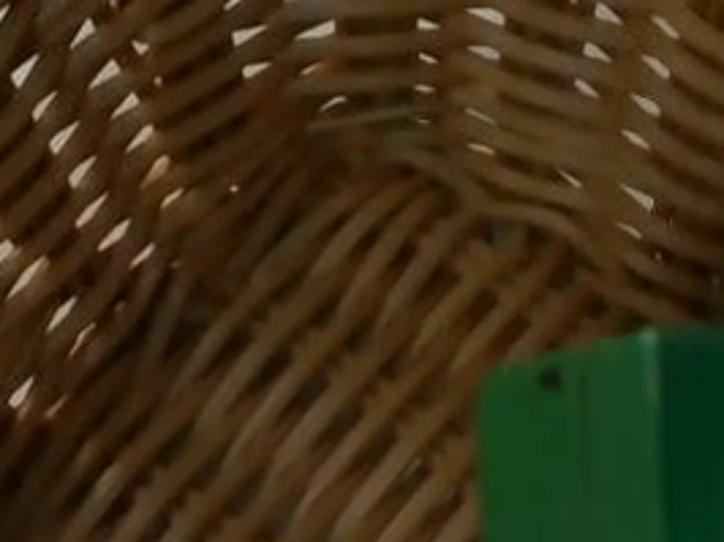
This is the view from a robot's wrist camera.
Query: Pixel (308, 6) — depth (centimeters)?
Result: 20.8cm
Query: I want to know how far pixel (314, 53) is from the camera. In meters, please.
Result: 0.212m
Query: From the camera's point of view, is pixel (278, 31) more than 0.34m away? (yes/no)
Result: no
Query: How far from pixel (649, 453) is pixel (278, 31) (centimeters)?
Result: 13.1cm
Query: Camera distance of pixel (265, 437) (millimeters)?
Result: 206mm
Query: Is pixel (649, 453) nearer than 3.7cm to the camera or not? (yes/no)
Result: no
